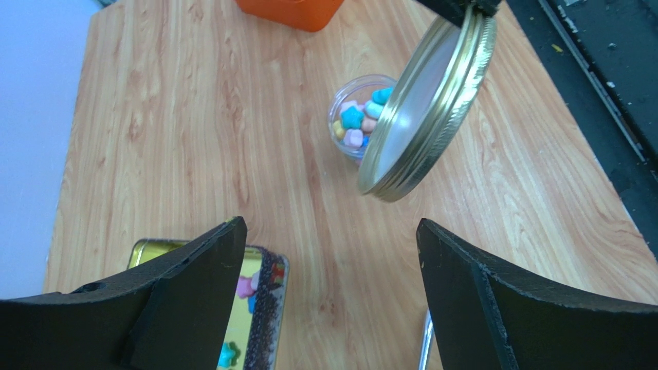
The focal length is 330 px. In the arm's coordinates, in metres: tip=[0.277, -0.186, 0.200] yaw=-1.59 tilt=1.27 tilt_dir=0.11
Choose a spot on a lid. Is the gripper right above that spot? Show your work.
Lid: pixel (401, 167)
Spot straight below the gripper: (409, 276)
Offset right in the image ~ 0.038 m (as if seen from straight overhead; perspective puts the point's pixel left of the landing spot)
Offset up in the image ~ 0.011 m
Image right, in the arm's axes = (cos(yaw), sin(yaw)) = (cos(-1.59), sin(-1.59)) = (-0.019, -1.000)
Image up, in the arm's axes = (-sin(yaw), cos(yaw)) = (1.000, -0.019)
Move = offset right * image right + offset up * image up = 0.038 * (-0.019, -1.000) + 0.011 * (1.000, -0.019) = (0.010, -0.038) m
Goal = tip + move = (0.277, -0.186) + (0.010, -0.038) = (0.287, -0.224) m
Length of the move = sqrt(0.010**2 + (-0.038)**2) = 0.039 m
Lined up (within 0.02 m)? 0.039 >= 0.02, so no
